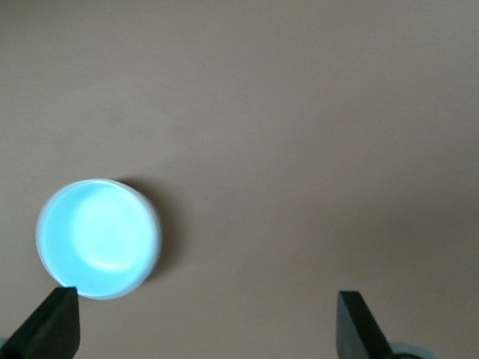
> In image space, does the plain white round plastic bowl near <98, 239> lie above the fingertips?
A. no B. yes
B
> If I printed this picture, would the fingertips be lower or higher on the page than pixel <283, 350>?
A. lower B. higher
B
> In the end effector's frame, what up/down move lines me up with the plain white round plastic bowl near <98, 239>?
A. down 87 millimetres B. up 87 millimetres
A
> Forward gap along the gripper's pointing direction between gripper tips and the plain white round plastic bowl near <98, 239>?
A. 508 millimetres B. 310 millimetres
B
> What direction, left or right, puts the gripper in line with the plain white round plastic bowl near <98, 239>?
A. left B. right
A
